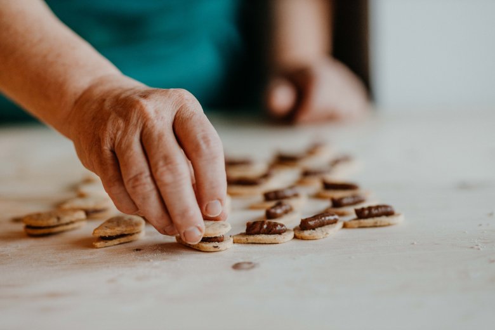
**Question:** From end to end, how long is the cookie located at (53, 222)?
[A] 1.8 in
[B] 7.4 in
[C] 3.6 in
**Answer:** [A] 1.8 in

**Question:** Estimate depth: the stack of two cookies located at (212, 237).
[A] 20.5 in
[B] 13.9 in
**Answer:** [A] 20.5 in

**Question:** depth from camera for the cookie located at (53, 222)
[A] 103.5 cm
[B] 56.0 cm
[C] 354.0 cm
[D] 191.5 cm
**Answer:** [B] 56.0 cm

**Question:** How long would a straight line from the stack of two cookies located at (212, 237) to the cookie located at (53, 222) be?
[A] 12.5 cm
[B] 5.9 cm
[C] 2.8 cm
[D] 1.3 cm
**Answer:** [A] 12.5 cm

